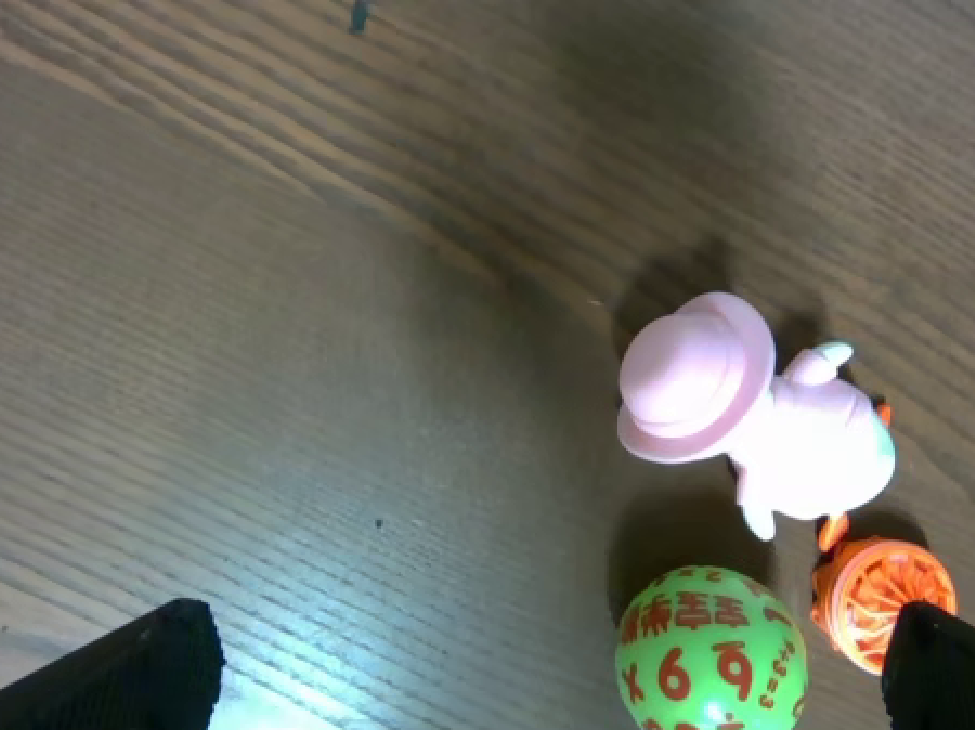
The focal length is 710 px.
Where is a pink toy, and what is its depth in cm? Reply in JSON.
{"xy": [798, 425], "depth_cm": 25.0}
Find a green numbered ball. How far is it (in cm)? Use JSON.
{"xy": [711, 642], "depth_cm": 22.3}
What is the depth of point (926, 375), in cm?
30.2
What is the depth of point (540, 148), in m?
0.281
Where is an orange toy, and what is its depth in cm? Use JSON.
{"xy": [885, 572], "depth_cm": 27.1}
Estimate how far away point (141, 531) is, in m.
0.256
